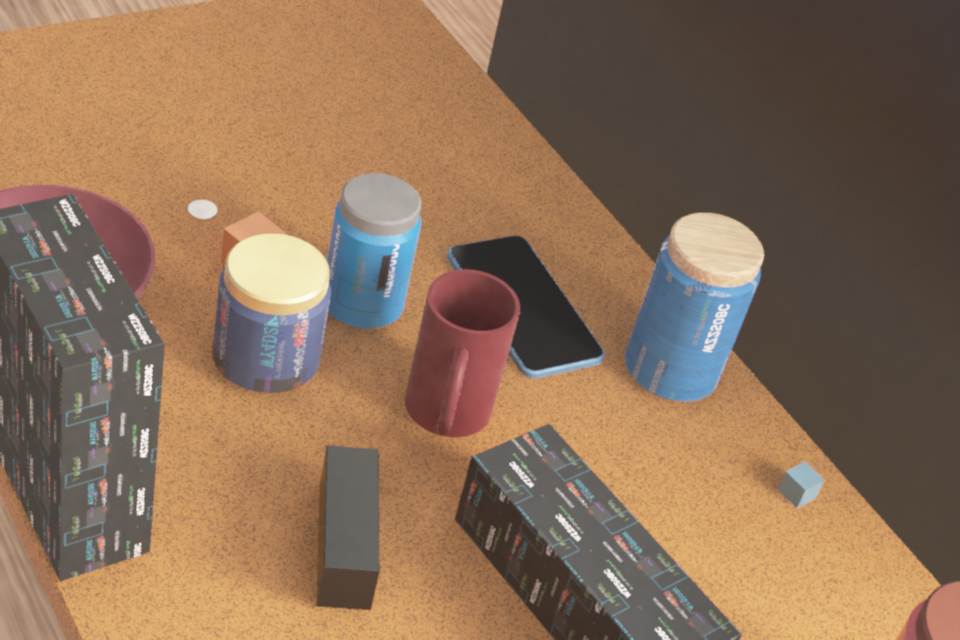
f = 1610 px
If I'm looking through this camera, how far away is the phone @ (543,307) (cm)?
About 131.5 centimetres.
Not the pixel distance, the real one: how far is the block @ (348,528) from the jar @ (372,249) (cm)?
About 23.8 centimetres.
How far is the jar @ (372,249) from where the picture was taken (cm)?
About 120.7 centimetres.
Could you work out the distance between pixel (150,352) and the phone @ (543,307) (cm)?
About 44.7 centimetres.
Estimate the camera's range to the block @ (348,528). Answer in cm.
About 106.4 centimetres.
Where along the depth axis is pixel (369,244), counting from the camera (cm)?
About 120.4 centimetres.
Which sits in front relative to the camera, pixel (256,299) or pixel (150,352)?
Pixel (150,352).
